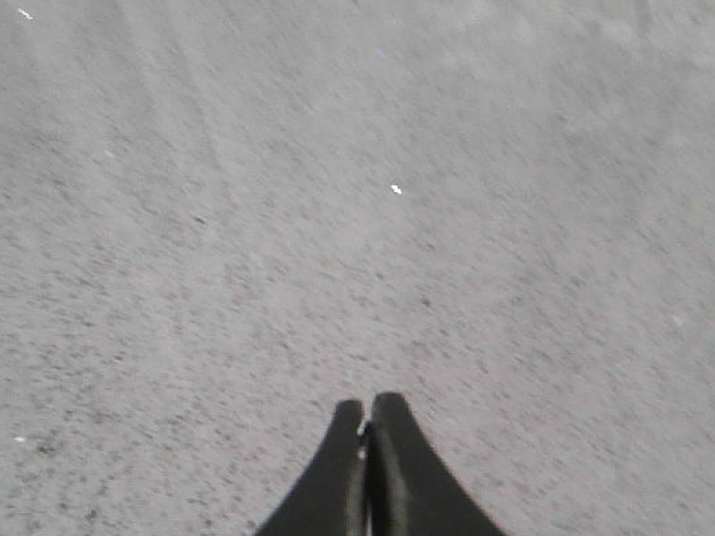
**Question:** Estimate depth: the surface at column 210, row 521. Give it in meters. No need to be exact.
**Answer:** 0.24 meters

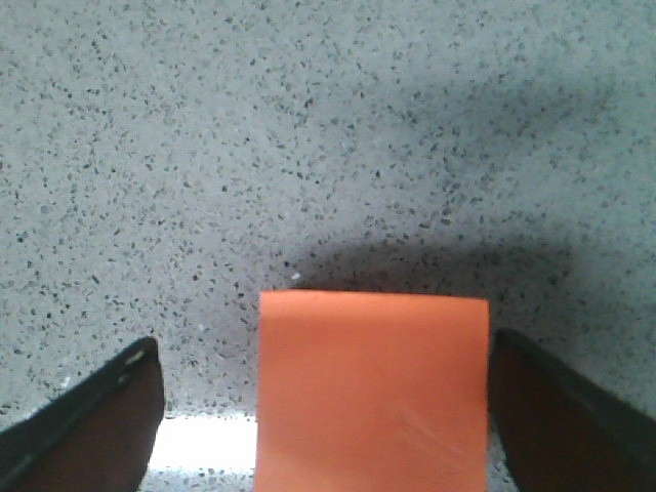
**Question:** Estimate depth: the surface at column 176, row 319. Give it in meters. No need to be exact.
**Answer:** 0.19 meters

